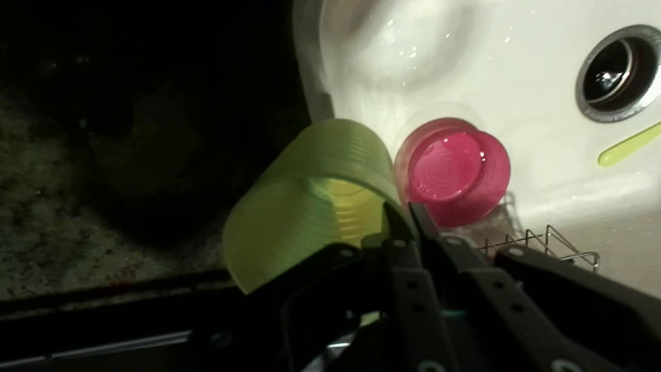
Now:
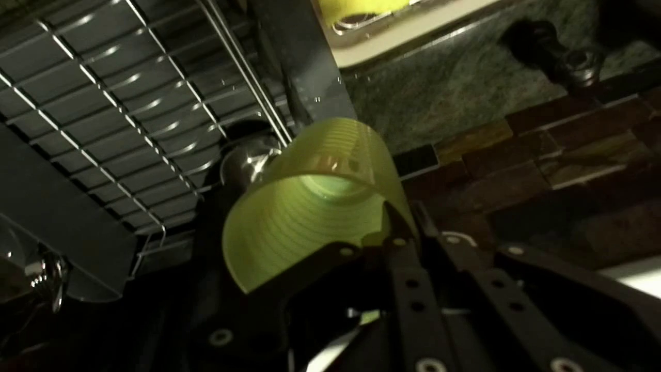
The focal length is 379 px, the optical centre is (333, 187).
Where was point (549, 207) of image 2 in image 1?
out of view
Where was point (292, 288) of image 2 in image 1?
on the gripper
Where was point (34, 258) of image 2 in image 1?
out of view
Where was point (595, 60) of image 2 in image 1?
out of view
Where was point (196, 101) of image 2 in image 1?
out of view
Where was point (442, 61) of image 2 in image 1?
out of view
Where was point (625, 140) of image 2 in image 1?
out of view
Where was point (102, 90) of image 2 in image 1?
out of view
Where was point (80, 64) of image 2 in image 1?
out of view
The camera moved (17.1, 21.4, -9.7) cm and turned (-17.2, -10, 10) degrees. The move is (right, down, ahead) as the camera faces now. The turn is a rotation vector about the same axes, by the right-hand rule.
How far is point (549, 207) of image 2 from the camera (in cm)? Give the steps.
In image 1: out of view, so can't triangulate
Depth: about 38.6 cm
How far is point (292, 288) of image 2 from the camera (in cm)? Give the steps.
In image 1: it moves with the camera, so can't triangulate
Depth: about 10.2 cm
